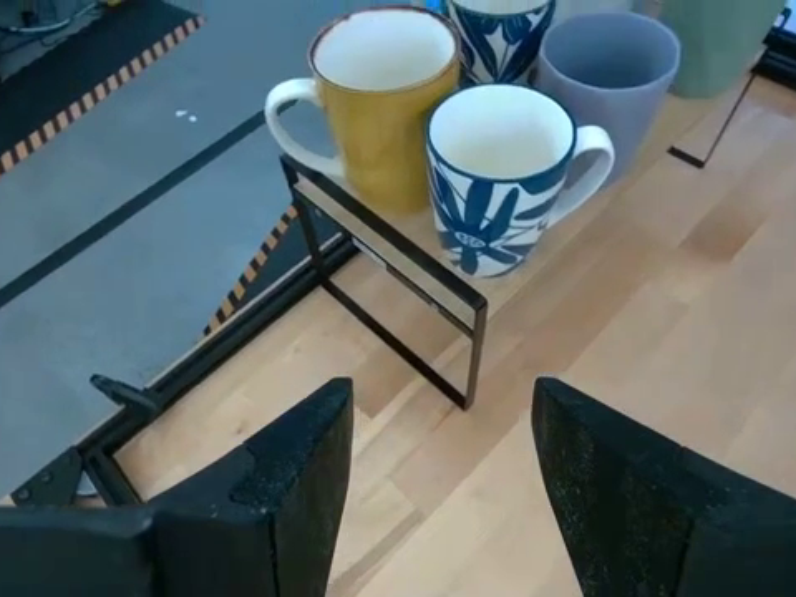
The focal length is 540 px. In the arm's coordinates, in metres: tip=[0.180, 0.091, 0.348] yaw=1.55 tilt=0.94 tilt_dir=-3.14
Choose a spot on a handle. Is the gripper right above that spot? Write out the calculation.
Handle: pixel (296, 90)
Where the gripper would land: (420, 593)
Gap right in the picture ~ -0.076 m
Gap up in the picture ~ 0.263 m
Picture right, in the arm's axes = (cos(yaw), sin(yaw)) = (cos(1.55), sin(1.55)) = (0.021, 1.000)
Picture up, in the arm's axes = (-sin(yaw), cos(yaw)) = (-1.000, 0.021)
Move = gap right * picture right + gap up * picture up = -0.076 * (0.021, 1.000) + 0.263 * (-1.000, 0.021) = (-0.265, -0.070) m
Goal = tip + move = (0.180, 0.091) + (-0.265, -0.070) = (-0.085, 0.021) m
Distance to move = sqrt((-0.265)**2 + (-0.070)**2) = 0.274 m
Lined up (within 0.02 m)? 0.274 >= 0.02, so no
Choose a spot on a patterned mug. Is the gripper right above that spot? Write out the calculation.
Patterned mug: pixel (503, 25)
Where the gripper would land: (420, 593)
Gap right in the picture ~ 0.070 m
Gap up in the picture ~ 0.356 m
Picture right, in the arm's axes = (cos(yaw), sin(yaw)) = (cos(1.55), sin(1.55)) = (0.021, 1.000)
Picture up, in the arm's axes = (-sin(yaw), cos(yaw)) = (-1.000, 0.021)
Move = gap right * picture right + gap up * picture up = 0.070 * (0.021, 1.000) + 0.356 * (-1.000, 0.021) = (-0.355, 0.077) m
Goal = tip + move = (0.180, 0.091) + (-0.355, 0.077) = (-0.175, 0.168) m
Distance to move = sqrt((-0.355)**2 + 0.077**2) = 0.363 m
Lined up (within 0.02 m)? 0.363 >= 0.02, so no
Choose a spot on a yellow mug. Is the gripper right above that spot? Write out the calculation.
Yellow mug: pixel (383, 52)
Where the gripper would land: (420, 593)
Gap right in the picture ~ -0.020 m
Gap up in the picture ~ 0.282 m
Picture right, in the arm's axes = (cos(yaw), sin(yaw)) = (cos(1.55), sin(1.55)) = (0.021, 1.000)
Picture up, in the arm's axes = (-sin(yaw), cos(yaw)) = (-1.000, 0.021)
Move = gap right * picture right + gap up * picture up = -0.020 * (0.021, 1.000) + 0.282 * (-1.000, 0.021) = (-0.282, -0.014) m
Goal = tip + move = (0.180, 0.091) + (-0.282, -0.014) = (-0.102, 0.077) m
Distance to move = sqrt((-0.282)**2 + (-0.014)**2) = 0.282 m
Lined up (within 0.02 m)? 0.282 >= 0.02, so no
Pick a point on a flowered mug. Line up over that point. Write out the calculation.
Flowered mug: pixel (506, 140)
Where the gripper would land: (420, 593)
Gap right in the picture ~ 0.051 m
Gap up in the picture ~ 0.203 m
Picture right, in the arm's axes = (cos(yaw), sin(yaw)) = (cos(1.55), sin(1.55)) = (0.021, 1.000)
Picture up, in the arm's axes = (-sin(yaw), cos(yaw)) = (-1.000, 0.021)
Move = gap right * picture right + gap up * picture up = 0.051 * (0.021, 1.000) + 0.203 * (-1.000, 0.021) = (-0.202, 0.055) m
Goal = tip + move = (0.180, 0.091) + (-0.202, 0.055) = (-0.022, 0.146) m
Distance to move = sqrt((-0.202)**2 + 0.055**2) = 0.209 m
Lined up to begin with (within 0.02 m)? 0.209 >= 0.02, so no
